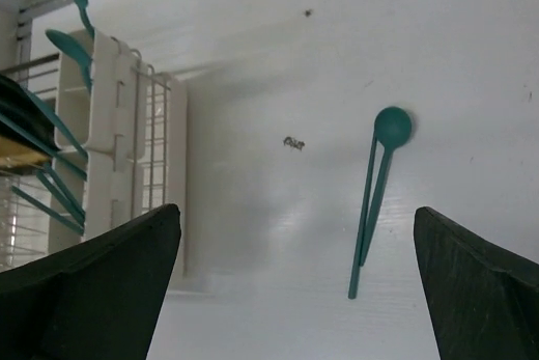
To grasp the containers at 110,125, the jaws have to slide left.
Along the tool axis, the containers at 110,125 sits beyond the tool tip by 0.22 m.
